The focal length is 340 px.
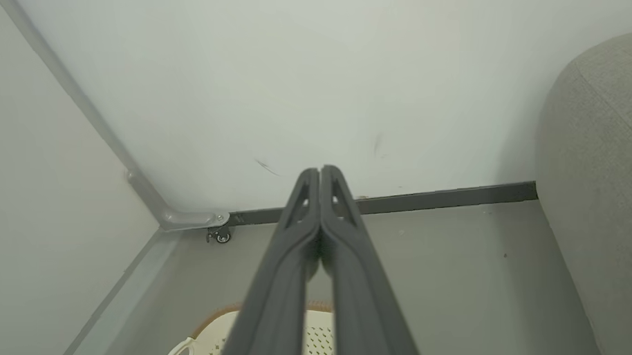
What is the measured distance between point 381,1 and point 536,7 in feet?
0.672

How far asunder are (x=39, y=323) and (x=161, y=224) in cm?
32.0

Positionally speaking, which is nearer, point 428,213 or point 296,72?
point 296,72

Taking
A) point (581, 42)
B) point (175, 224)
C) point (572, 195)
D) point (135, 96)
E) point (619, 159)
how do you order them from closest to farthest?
1. point (619, 159)
2. point (572, 195)
3. point (581, 42)
4. point (135, 96)
5. point (175, 224)

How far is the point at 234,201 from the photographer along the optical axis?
33.12 inches

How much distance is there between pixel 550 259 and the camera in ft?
1.797

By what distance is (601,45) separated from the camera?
408 mm

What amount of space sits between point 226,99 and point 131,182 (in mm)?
344

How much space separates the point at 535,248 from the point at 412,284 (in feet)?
0.679

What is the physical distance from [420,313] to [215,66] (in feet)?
1.798

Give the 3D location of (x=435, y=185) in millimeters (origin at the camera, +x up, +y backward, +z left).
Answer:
(-15, -680, -234)

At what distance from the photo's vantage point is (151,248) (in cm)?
84.1

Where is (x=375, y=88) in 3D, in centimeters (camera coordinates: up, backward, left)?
(15.1, -57.8, -10.1)

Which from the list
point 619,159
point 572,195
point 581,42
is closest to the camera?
point 619,159

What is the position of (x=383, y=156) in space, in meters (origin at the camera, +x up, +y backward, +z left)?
(0.041, -0.662, -0.130)

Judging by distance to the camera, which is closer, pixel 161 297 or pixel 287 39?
pixel 287 39

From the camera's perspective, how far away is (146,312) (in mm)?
764

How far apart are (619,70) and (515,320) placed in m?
0.348

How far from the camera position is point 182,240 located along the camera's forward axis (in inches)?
36.43

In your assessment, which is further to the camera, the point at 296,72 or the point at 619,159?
the point at 296,72

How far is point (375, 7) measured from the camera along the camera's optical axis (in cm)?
49.4

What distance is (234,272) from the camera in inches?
30.07

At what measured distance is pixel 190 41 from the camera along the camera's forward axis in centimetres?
59.1
